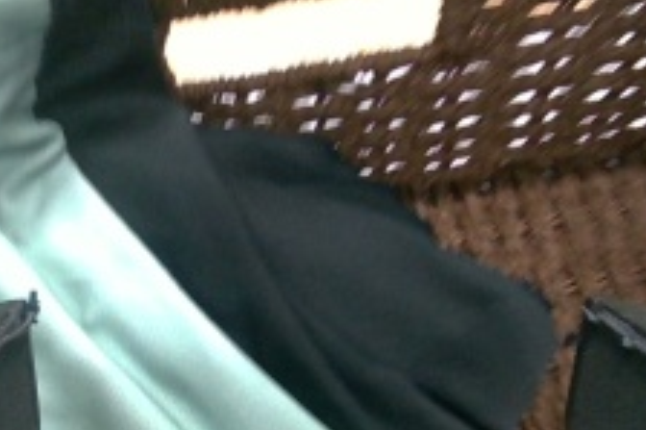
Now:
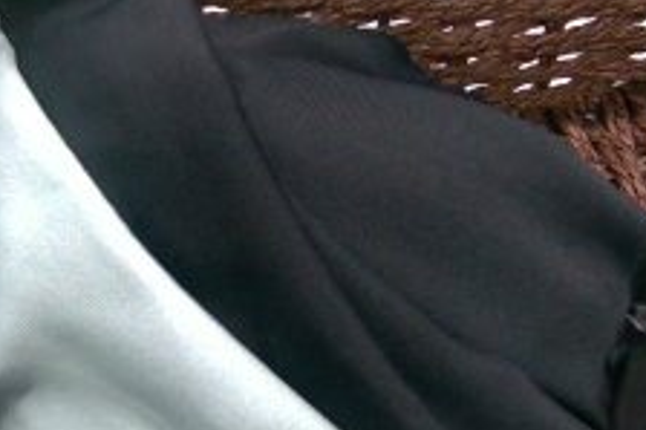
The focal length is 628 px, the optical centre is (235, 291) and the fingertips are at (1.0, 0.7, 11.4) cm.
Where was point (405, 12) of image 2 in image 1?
[336, 117]
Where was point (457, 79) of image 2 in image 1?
[380, 161]
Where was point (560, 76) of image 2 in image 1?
[459, 157]
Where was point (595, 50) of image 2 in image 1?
[483, 139]
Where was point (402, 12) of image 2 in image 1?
[334, 116]
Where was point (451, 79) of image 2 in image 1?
[376, 161]
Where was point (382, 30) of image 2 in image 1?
[319, 132]
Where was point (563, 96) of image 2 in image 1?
[463, 173]
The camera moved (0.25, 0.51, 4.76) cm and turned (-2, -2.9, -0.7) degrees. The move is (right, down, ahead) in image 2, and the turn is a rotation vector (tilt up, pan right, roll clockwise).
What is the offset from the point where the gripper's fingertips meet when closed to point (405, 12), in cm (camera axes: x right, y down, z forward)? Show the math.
Same point in image 1: (336, 117)
Lens distortion: small
Corrected for the turn = (336, 117) rotated by (2, 2.9, 0.7) degrees = (372, 93)
Disparity in y = 93 − 12 = 81 px
Pixels from centre = 93 − 291 = -198 px
Depth = (focal length × move down − pixels from centre × move ahead) ÷ disparity = (628 × 0.51 − (-198) × 4.76) ÷ 81 = (320.28 − (-942.48)) ÷ 81 = 1262.76 ÷ 81 = 15.6 cm
Right of the camera = (x − centre x) × depth ÷ focal length = (405 − 235) × 15.6 ÷ 628 = 4.2 cm
Down from the camera = (y − centre y) × depth ÷ focal length = (12 − 291) × 15.6 ÷ 628 = -6.9 cm
From the fingertips = (right, down, depth) − fingertips = (4.2, -6.9, 15.6) − (1.0, 0.7, 11.4) = (3.2, -7.6, 4.2) cm
Between the fingers? no
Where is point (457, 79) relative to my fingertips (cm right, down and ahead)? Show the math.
Same point in image 1: (380, 161)
Lens distortion: small
Corrected for the turn = (380, 161) rotated by (2, 2.9, 0.7) degrees = (417, 138)
Disparity in y = 138 − 79 = 59 px
Pixels from centre = 138 − 291 = -153 px
Depth = (focal length × move down − pixels from centre × move ahead) ÷ disparity = (628 × 0.51 − (-153) × 4.76) ÷ 59 = (320.28 − (-728.28)) ÷ 59 = 1048.56 ÷ 59 = 17.8 cm
Right of the camera = (x − centre x) × depth ÷ focal length = (457 − 235) × 17.8 ÷ 628 = 6.3 cm
Down from the camera = (y − centre y) × depth ÷ focal length = (79 − 291) × 17.8 ÷ 628 = -6.0 cm
From the fingertips = (right, down, depth) − fingertips = (6.3, -6.0, 17.8) − (1.0, 0.7, 11.4) = (5.3, -6.7, 6.4) cm
Between the fingers? no
